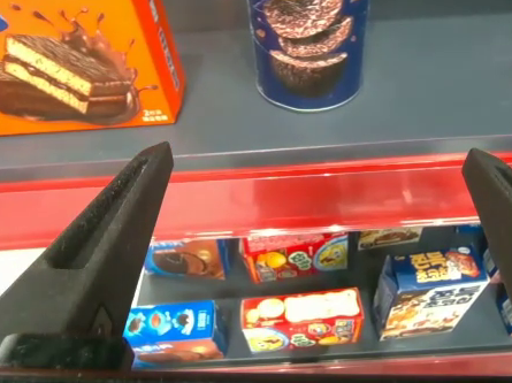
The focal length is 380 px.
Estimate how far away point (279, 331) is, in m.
0.459
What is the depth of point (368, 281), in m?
0.555
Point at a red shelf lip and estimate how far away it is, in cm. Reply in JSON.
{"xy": [388, 192], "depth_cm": 20.9}
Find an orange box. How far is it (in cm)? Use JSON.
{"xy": [48, 53], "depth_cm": 19.1}
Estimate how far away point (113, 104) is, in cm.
21.6
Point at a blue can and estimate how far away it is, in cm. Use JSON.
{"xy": [308, 10], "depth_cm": 18.4}
